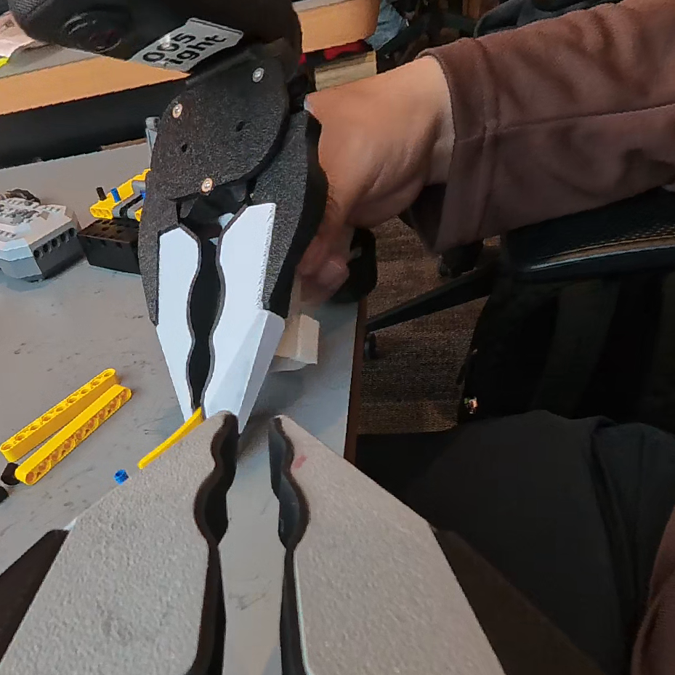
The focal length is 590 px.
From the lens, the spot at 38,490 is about 24.4 centimeters away.
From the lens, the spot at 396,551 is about 8.8 centimeters away.
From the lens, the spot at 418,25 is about 256.3 centimeters away.
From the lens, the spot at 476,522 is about 31.3 centimeters away.
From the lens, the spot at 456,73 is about 33.0 centimeters away.
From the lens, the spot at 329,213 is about 29.7 centimeters away.
